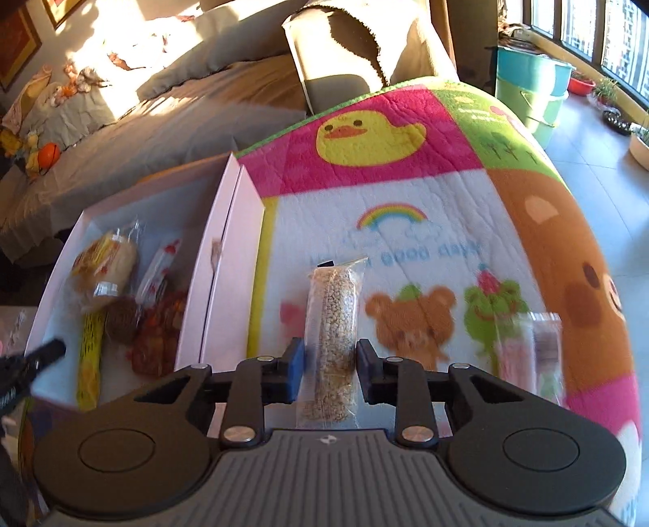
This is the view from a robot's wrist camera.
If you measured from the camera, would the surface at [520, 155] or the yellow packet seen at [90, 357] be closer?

Measured from the camera, the closer of the surface at [520, 155] and the yellow packet seen at [90, 357] is the yellow packet seen at [90, 357].

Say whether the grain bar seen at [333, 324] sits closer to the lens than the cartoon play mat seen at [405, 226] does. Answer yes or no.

yes

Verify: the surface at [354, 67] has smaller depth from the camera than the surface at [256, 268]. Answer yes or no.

no

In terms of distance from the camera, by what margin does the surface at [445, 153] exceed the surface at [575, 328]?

The distance from the camera to the surface at [445, 153] exceeds that to the surface at [575, 328] by 11.2 cm.

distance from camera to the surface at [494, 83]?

Looking through the camera, the surface at [494, 83] is about 86.9 cm away.

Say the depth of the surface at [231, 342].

The photo places the surface at [231, 342] at a depth of 17.2 cm.

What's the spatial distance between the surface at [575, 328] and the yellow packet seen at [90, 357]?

The distance separating the surface at [575, 328] and the yellow packet seen at [90, 357] is roughly 37.4 cm.

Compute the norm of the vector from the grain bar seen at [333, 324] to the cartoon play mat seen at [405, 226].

The grain bar seen at [333, 324] and the cartoon play mat seen at [405, 226] sit about 12.2 cm from each other.

